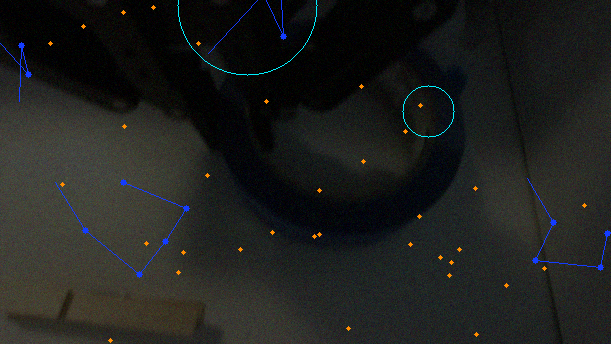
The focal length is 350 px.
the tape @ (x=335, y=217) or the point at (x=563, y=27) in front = The tape @ (x=335, y=217)
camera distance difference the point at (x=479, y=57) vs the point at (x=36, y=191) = 59 mm
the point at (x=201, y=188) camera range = 159 mm
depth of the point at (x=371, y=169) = 173 mm
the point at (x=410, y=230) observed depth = 163 mm
